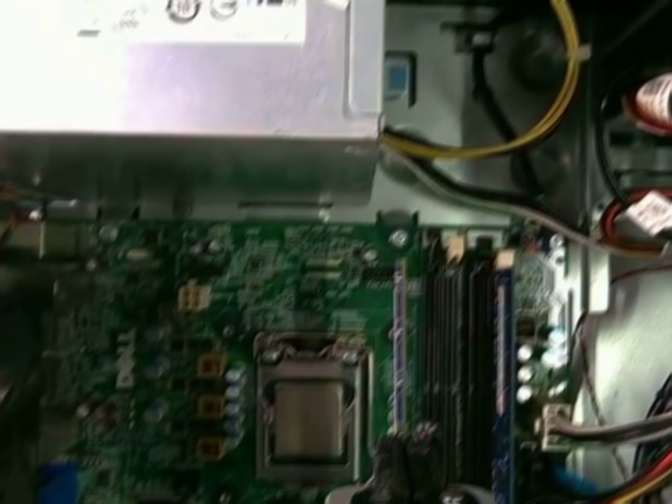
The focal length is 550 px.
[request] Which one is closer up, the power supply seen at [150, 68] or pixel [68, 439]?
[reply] power supply seen at [150, 68]
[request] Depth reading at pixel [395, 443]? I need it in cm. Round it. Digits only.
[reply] 14
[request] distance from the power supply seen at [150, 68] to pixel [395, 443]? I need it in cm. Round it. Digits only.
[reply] 10
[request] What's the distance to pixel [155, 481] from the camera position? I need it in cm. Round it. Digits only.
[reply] 25
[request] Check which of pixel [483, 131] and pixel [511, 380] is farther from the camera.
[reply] pixel [483, 131]
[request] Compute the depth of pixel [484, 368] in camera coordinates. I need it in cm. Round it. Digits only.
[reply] 24
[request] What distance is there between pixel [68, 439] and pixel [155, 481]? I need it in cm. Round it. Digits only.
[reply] 4
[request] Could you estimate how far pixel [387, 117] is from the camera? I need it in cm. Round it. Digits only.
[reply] 26
